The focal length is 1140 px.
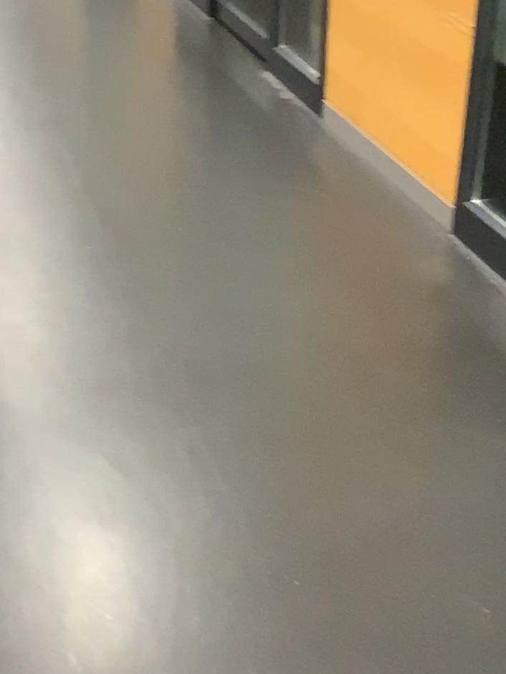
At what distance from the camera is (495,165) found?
130 inches

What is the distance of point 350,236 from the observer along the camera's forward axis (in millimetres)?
3317

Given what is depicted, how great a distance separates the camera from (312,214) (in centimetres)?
345

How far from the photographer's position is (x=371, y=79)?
3786 millimetres

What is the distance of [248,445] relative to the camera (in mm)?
2398

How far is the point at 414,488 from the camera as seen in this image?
2266 mm

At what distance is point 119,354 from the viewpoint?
2.73 m

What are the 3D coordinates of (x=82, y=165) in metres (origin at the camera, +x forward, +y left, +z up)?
(3.80, 0.57, 0.57)

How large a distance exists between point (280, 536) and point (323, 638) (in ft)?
0.90

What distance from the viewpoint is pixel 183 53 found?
4.94m

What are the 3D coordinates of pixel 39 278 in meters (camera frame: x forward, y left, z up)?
(3.08, 0.58, 0.16)

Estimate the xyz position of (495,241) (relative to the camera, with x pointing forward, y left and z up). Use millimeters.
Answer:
(3214, -668, 263)

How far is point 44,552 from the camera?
6.84ft
